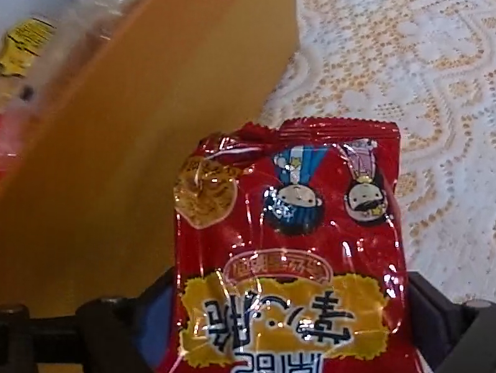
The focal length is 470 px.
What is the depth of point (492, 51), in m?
0.279
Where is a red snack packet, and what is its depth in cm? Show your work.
Position in the image: (291, 275)
Endpoints: (177, 270), (405, 266)
Apparent size = √((405 - 177)² + (270 - 266)²) = 228 px
Physical size ≈ 5.9 cm
Distance = focal length × physical size / apparent size = 470 × 5.9 / 228 = 12.2 cm
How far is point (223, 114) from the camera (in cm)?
22.2
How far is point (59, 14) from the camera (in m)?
0.340
